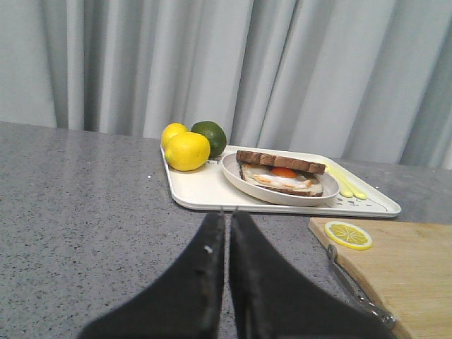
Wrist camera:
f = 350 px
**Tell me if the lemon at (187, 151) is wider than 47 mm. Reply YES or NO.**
YES

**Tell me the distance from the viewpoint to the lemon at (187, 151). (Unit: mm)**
The depth is 553 mm.

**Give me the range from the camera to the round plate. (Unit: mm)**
Its depth is about 522 mm.

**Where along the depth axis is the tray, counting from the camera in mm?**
Around 528 mm.

